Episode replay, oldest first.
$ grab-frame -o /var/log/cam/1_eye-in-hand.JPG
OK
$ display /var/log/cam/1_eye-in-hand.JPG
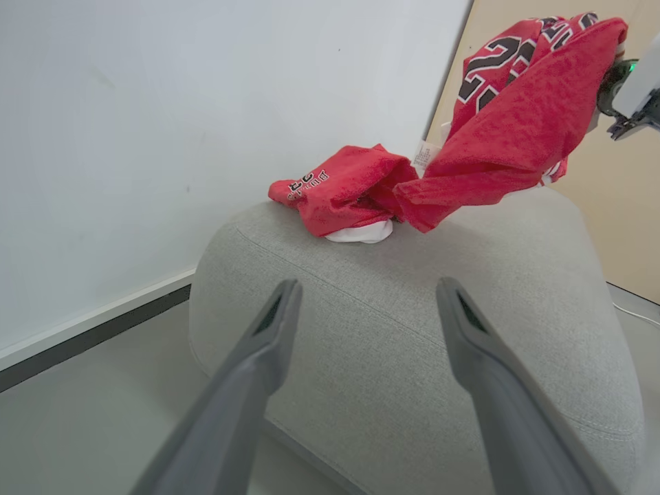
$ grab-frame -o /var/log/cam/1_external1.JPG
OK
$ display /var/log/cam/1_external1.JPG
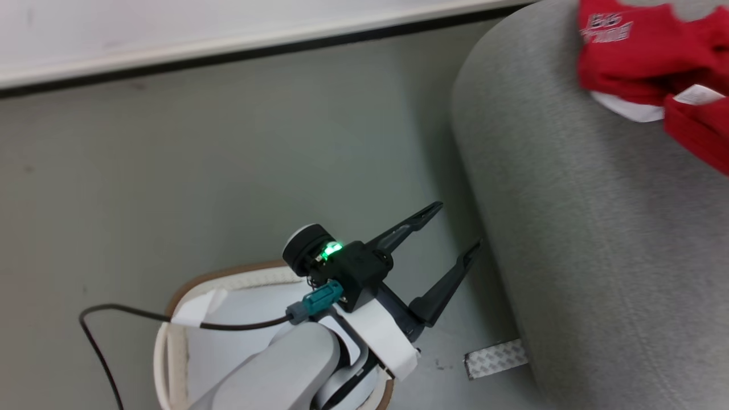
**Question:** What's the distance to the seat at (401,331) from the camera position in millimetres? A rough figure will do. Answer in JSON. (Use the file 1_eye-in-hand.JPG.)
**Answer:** {"answer_mm": 328}

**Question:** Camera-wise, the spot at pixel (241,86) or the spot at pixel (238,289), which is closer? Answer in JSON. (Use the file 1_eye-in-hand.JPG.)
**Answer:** {"answer": "spot at pixel (238,289)"}

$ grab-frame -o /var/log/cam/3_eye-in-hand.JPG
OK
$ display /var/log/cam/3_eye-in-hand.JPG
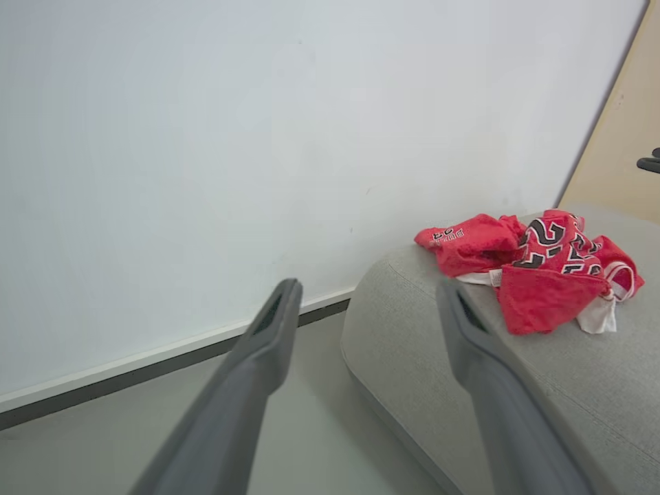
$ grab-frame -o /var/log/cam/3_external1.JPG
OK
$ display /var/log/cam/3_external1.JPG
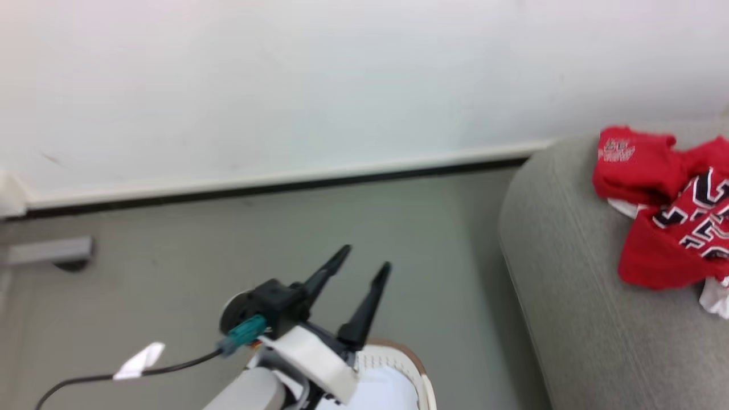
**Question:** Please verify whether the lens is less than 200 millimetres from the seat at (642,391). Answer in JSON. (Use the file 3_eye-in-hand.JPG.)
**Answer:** {"answer": false}

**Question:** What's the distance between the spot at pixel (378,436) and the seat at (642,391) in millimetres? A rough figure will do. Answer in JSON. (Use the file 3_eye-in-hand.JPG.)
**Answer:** {"answer_mm": 436}

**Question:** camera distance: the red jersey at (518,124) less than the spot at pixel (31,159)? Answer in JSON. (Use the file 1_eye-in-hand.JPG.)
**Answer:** {"answer": true}

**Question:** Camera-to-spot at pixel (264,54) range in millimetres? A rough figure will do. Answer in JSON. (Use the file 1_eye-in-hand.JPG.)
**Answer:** {"answer_mm": 641}

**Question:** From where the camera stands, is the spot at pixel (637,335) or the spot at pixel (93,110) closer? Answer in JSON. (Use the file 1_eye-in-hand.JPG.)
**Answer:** {"answer": "spot at pixel (93,110)"}

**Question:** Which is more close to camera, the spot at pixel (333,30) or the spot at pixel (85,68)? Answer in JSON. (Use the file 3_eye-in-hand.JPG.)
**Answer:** {"answer": "spot at pixel (85,68)"}

